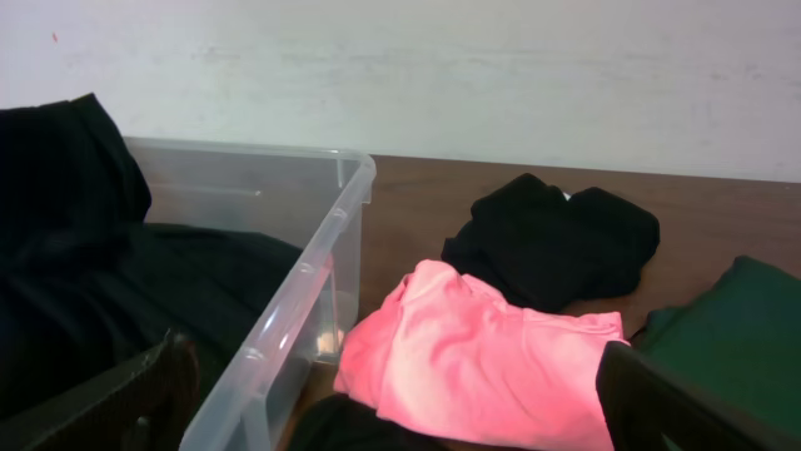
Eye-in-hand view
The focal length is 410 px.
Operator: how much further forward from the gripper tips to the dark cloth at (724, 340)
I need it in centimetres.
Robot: Around 11.8 centimeters.
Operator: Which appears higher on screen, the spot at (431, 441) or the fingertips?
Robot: The fingertips.
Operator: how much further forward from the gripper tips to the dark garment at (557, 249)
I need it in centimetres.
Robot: Around 23.4 centimeters.
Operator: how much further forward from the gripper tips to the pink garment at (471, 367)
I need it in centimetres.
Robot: Around 10.8 centimeters.
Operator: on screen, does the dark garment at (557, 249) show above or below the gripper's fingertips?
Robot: Above.
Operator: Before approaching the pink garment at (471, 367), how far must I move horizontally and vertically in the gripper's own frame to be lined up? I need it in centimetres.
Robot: Right 4.2 centimeters and down 10.2 centimeters.
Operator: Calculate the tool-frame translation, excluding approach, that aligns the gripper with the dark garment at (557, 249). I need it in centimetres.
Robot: Right 13.5 centimeters and down 9.2 centimeters.
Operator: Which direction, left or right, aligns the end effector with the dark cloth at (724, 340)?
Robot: Right.
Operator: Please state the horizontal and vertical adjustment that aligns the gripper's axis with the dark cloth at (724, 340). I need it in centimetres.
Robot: Right 19.3 centimeters and down 9.0 centimeters.
